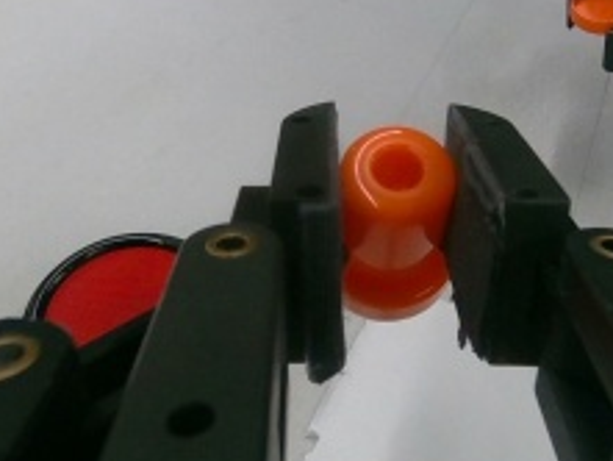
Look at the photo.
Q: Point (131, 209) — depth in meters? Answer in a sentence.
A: It's roughly 0.250m from the lens.
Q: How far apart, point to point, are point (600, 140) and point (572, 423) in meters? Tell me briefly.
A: Straight line: 0.259m.
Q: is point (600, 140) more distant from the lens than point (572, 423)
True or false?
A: True.
